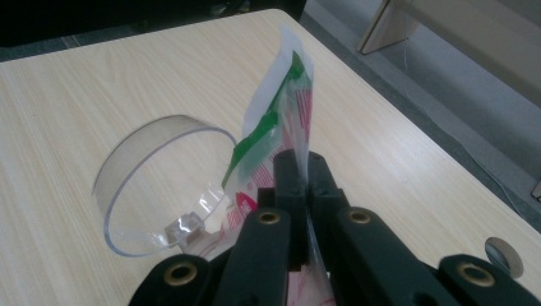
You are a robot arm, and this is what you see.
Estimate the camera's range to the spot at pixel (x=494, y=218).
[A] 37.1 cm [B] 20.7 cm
[A] 37.1 cm
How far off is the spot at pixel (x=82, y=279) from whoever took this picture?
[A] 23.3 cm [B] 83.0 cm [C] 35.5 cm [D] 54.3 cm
[A] 23.3 cm
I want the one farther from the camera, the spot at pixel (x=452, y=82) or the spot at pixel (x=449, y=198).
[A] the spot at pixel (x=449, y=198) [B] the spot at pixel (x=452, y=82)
[B] the spot at pixel (x=452, y=82)
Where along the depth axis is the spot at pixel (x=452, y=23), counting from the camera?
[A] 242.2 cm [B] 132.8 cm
[B] 132.8 cm
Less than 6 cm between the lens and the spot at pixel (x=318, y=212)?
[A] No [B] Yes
[A] No
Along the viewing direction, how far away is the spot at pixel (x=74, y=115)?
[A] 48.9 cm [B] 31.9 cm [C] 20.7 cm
[B] 31.9 cm
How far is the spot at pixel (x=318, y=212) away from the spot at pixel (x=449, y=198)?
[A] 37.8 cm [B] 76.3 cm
[A] 37.8 cm
